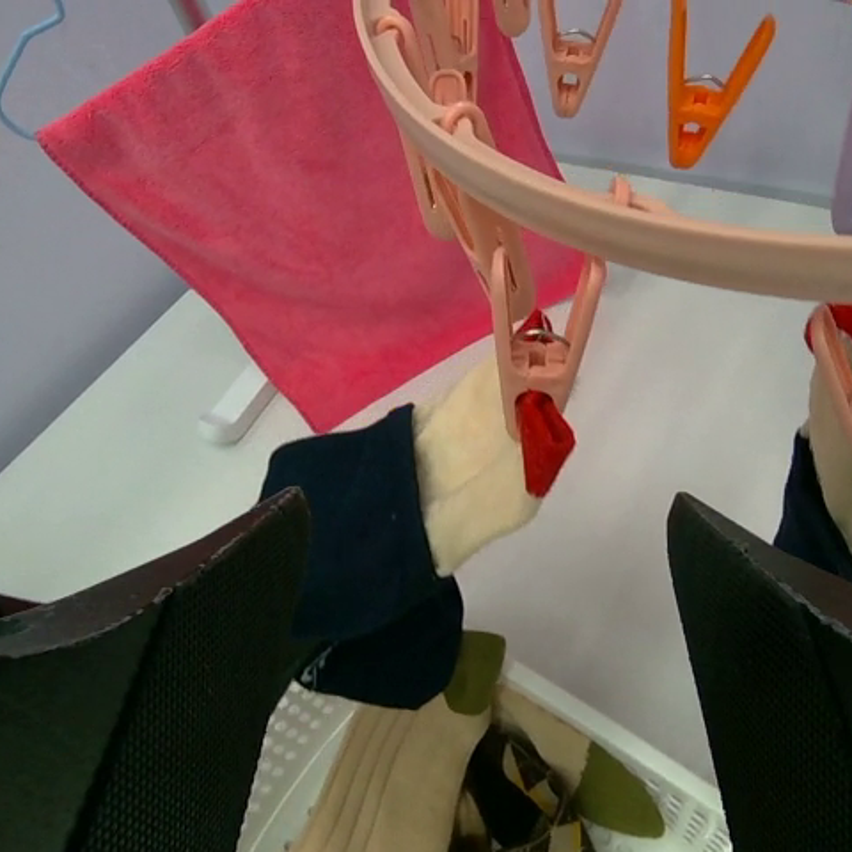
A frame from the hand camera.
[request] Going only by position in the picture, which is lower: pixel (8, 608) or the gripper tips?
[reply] Pixel (8, 608)
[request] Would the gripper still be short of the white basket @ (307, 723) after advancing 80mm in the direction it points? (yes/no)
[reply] No
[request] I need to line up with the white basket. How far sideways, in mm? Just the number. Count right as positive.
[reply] -112
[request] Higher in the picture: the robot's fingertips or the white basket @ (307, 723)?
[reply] The robot's fingertips
